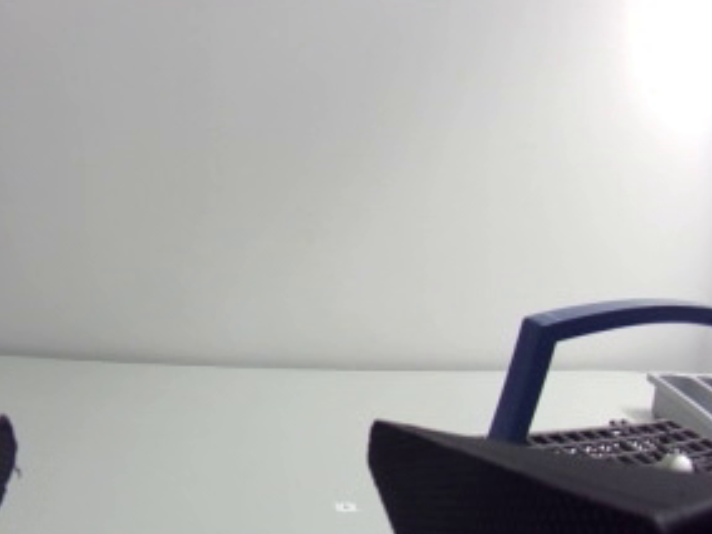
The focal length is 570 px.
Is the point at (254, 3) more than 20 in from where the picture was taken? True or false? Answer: true
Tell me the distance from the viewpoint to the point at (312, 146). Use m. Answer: Estimated at 0.782 m.
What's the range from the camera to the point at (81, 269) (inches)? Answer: About 28.1 in from the camera.
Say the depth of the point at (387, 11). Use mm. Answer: It's roughly 783 mm from the lens.
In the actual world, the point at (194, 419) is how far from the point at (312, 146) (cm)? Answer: Approximately 40.6 cm.
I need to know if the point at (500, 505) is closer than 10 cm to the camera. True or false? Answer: true
